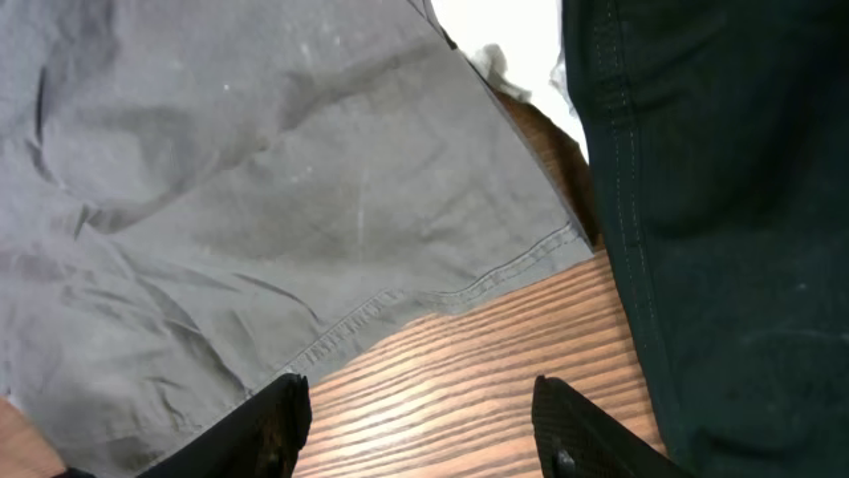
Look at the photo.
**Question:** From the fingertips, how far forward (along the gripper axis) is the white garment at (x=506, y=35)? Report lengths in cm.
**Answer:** To be level with the white garment at (x=506, y=35), the gripper must still advance 13.1 centimeters.

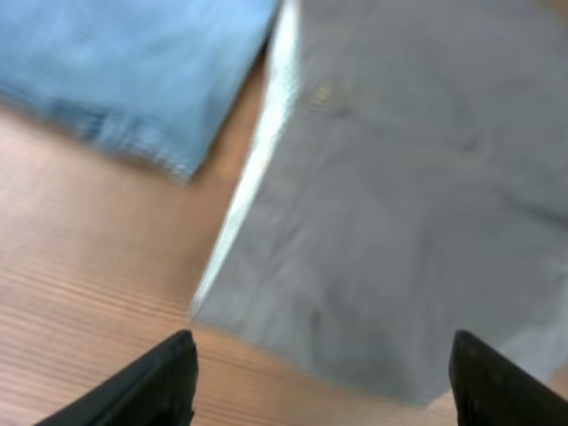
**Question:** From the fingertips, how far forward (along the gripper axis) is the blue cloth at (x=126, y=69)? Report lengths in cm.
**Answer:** To be level with the blue cloth at (x=126, y=69), the gripper must still advance 22.5 centimeters.

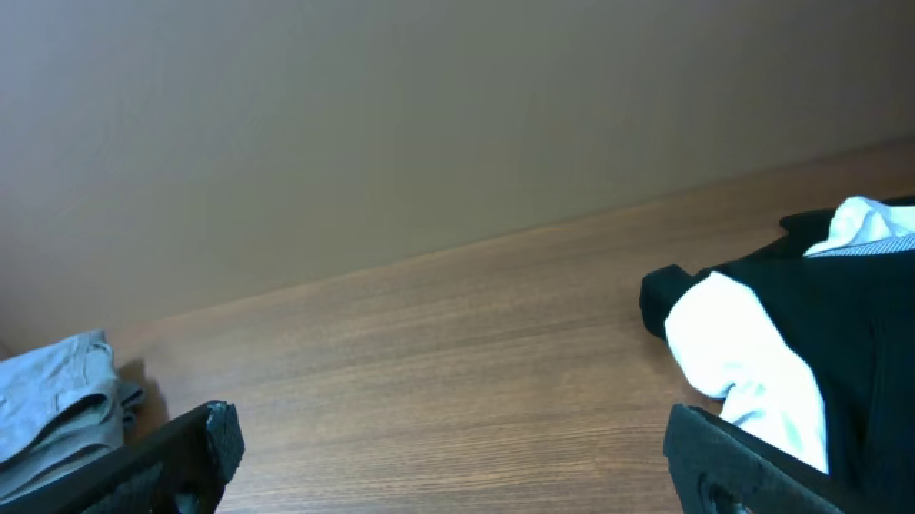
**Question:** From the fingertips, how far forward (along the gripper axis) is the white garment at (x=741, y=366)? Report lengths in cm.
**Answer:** To be level with the white garment at (x=741, y=366), the gripper must still advance 15.9 centimeters.

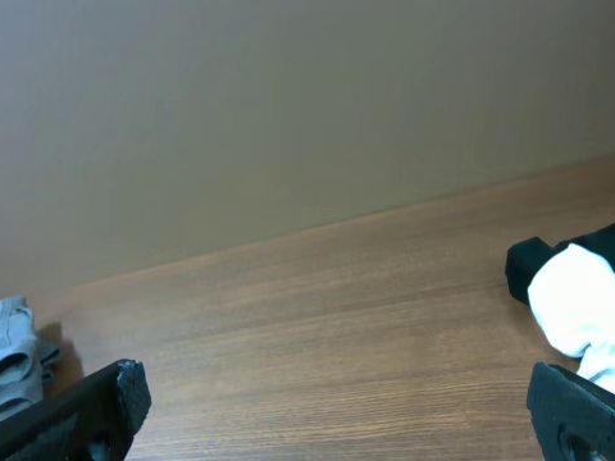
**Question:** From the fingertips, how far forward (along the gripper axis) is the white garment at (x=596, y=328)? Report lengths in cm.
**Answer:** To be level with the white garment at (x=596, y=328), the gripper must still advance 15.2 centimeters.

